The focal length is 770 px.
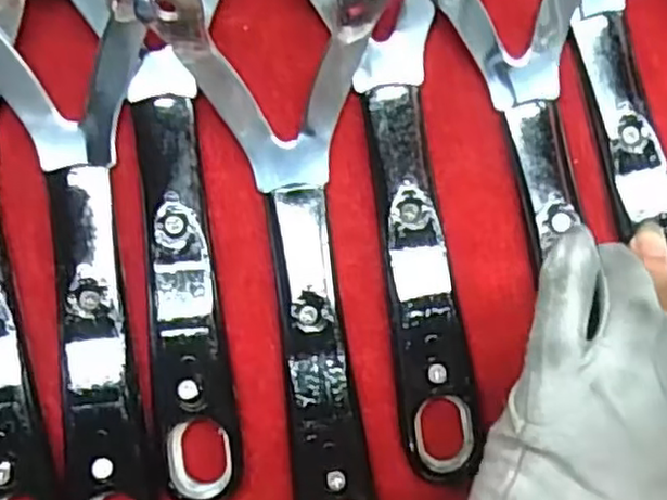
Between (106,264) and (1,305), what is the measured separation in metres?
0.039

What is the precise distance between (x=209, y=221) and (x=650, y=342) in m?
0.160

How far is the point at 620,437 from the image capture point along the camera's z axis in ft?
0.718

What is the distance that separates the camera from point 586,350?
8.78 inches

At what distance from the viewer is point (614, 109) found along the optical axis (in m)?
0.294

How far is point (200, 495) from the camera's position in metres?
0.278

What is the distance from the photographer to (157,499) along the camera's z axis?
0.911 feet

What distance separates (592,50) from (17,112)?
21.5cm

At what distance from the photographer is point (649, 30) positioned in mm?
302

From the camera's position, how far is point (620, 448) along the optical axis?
219 millimetres

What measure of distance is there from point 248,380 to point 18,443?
0.272 ft

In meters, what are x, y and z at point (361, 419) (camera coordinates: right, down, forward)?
(0.011, 0.064, 0.286)

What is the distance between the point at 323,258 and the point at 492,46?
0.104 metres

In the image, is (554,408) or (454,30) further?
(454,30)

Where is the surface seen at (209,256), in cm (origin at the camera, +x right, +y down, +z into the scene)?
(-4.5, 0.3, 28.4)

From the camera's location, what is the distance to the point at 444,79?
11.76 inches

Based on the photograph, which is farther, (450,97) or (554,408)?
(450,97)

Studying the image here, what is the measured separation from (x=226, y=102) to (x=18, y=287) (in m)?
0.101

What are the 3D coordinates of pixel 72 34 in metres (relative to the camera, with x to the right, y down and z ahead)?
(-0.095, -0.078, 0.288)

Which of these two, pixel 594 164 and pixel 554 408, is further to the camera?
pixel 594 164

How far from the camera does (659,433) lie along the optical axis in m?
0.222
